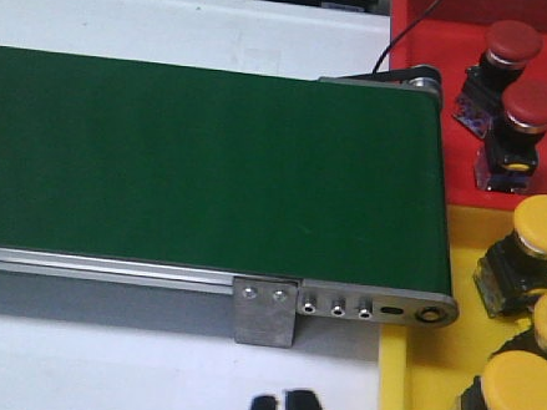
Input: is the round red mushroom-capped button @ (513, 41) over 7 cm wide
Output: no
